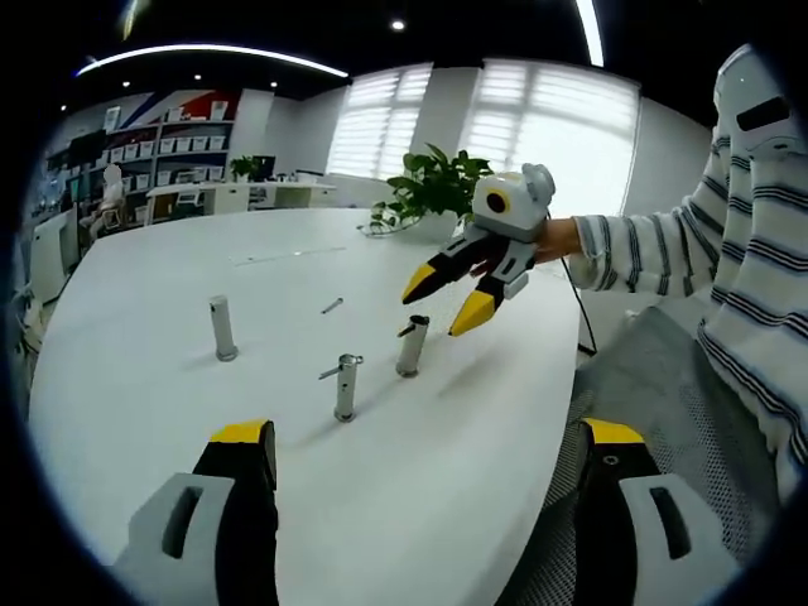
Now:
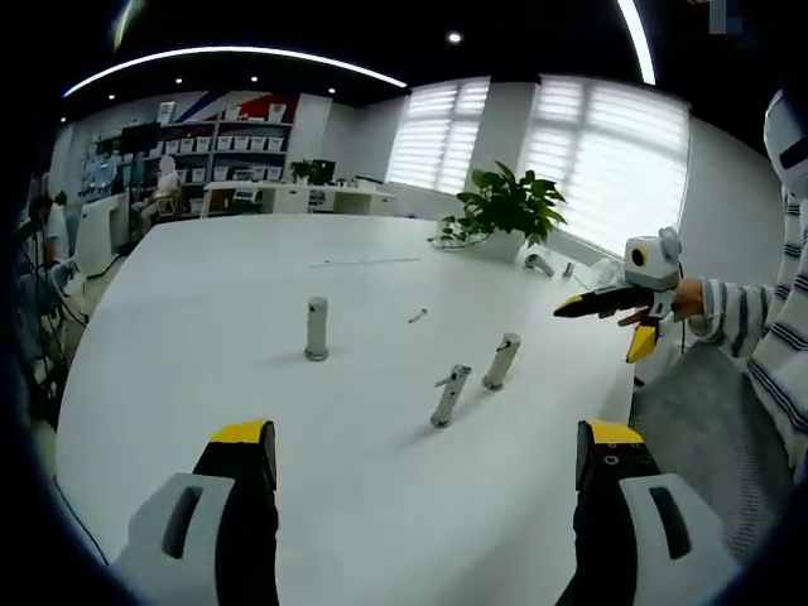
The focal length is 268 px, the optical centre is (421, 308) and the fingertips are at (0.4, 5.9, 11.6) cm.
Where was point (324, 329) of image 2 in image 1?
[229, 328]
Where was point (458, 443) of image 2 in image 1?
[365, 437]
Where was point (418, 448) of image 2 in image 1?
[321, 445]
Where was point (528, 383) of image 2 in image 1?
[444, 367]
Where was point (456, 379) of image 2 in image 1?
[344, 369]
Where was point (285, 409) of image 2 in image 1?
[195, 412]
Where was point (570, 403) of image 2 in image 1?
[494, 384]
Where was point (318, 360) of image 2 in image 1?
[228, 360]
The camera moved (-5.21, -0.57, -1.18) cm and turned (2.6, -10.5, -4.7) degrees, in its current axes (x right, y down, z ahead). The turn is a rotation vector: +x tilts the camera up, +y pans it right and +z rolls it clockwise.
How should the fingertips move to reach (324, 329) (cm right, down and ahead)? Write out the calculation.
Match in image 1: (229, 328)
Lens distortion: too large to triangulate
Estimated depth ≈ 25.8 cm
Right of the camera ≈ -9.8 cm
Down from the camera ≈ 2.2 cm
Offset = (right, down, depth) - fingertips = (-9.8, 2.2, 25.8) - (0.4, 5.9, 11.6) = (-10.2, -3.7, 14.2) cm
Between the fingers? no
